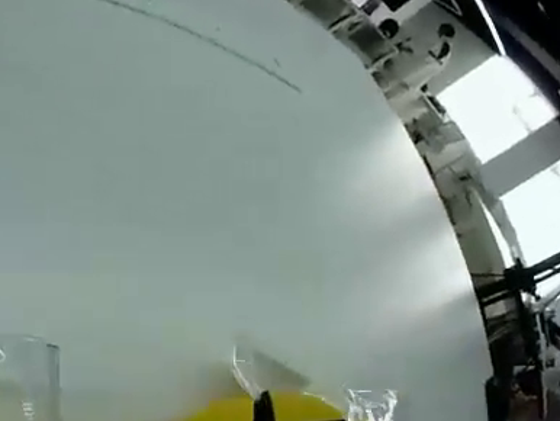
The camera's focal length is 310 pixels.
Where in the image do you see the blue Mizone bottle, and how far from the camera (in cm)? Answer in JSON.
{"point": null, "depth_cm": null}
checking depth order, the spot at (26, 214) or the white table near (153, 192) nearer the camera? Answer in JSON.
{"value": "spot at (26, 214)"}
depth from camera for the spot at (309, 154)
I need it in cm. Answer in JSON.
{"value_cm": 28.9}
